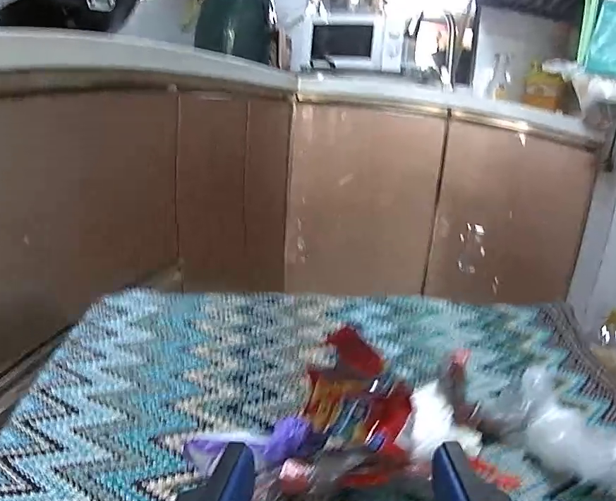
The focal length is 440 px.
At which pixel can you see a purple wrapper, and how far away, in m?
(286,435), 0.254 m

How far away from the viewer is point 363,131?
1214mm

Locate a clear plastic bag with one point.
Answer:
[583,435]

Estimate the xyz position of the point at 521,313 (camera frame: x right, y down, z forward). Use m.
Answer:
(0.273, 0.073, 0.506)

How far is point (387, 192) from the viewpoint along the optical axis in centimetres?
124.4

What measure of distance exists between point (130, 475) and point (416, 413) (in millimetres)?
200

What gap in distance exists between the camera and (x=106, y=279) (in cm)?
59.4

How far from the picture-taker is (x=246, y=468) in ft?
0.320

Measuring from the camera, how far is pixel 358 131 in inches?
48.00

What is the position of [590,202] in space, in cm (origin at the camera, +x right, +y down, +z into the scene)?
(80.2, -17.6, 106.2)

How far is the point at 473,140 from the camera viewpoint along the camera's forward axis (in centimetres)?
112.8

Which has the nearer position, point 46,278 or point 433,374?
point 433,374

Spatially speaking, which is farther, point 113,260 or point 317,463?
point 113,260

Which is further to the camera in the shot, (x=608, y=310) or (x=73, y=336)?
(x=608, y=310)

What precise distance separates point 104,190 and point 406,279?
958 millimetres

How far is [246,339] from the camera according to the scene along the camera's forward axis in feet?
1.397

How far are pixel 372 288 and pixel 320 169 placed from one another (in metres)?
0.402

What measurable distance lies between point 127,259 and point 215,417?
1.343 feet

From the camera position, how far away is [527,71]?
1478mm
